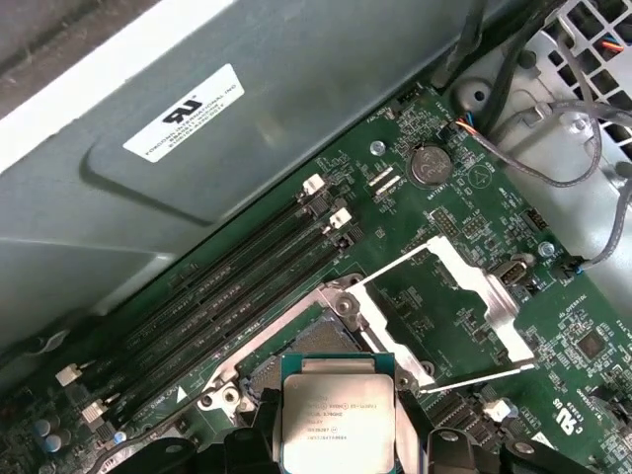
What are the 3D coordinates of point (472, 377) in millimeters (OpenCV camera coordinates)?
(79, 69, 196)

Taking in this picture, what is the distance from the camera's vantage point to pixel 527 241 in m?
0.200

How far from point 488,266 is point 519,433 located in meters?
0.085

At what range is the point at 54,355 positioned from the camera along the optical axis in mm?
191

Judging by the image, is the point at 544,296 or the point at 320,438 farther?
the point at 544,296

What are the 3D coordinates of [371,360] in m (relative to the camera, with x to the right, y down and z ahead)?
(0.022, 0.047, 0.152)

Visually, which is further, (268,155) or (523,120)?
(523,120)

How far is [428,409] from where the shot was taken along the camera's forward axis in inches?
7.56

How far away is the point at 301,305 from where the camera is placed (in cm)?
19.5

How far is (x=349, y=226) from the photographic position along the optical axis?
0.197 m

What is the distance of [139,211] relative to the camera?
12.0cm

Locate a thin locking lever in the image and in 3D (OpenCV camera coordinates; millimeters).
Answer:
[494,376], at (85, 65, 185)

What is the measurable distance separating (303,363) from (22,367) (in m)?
0.136

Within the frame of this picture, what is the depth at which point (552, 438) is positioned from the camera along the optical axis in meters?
0.194

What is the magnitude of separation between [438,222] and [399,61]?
80 mm

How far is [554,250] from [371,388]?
0.411 feet

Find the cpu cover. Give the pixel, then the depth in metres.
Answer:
(474, 286), 0.148 metres

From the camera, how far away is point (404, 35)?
0.480 feet

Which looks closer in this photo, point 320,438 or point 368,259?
point 320,438
